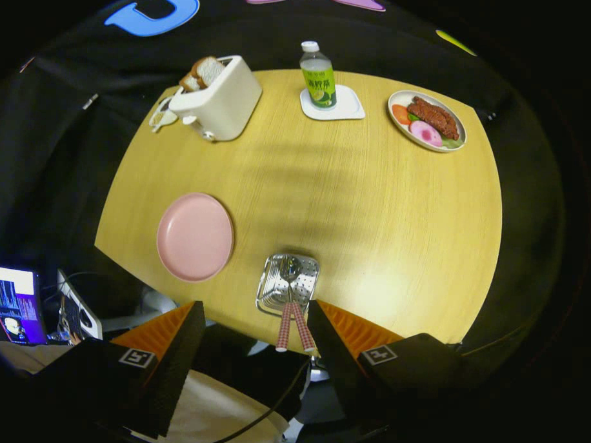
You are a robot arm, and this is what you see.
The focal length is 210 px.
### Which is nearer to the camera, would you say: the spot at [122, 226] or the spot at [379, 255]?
The spot at [379, 255]

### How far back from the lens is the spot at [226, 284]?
Approx. 38.8 cm

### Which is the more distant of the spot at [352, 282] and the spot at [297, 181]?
The spot at [297, 181]

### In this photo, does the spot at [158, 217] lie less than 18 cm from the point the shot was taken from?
Nope

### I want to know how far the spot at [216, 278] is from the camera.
Approx. 39.4 cm

